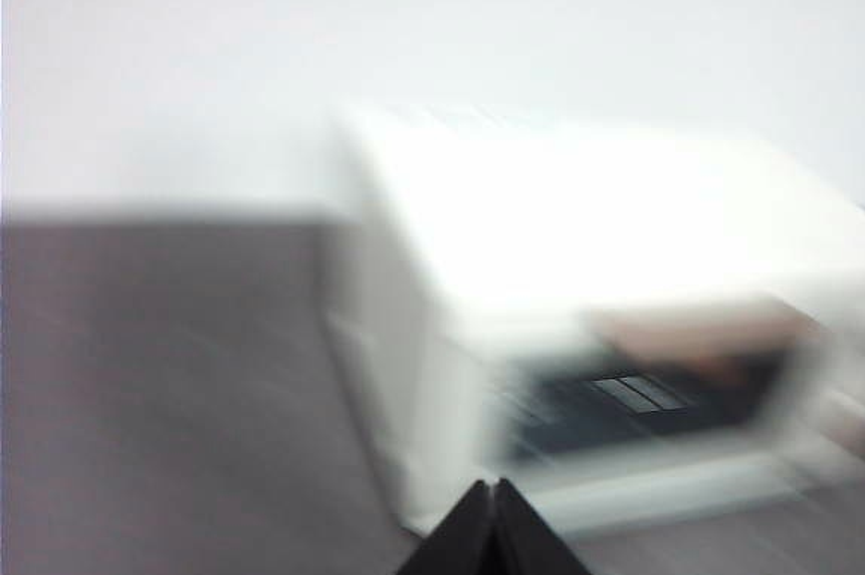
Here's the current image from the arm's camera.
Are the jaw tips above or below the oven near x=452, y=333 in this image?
below
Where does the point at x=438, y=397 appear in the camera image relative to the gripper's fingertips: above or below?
above
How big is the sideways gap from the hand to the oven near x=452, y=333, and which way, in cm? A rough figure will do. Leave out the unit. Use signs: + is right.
-2
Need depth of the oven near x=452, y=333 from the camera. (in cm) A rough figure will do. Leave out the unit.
33
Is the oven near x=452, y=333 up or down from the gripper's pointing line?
down
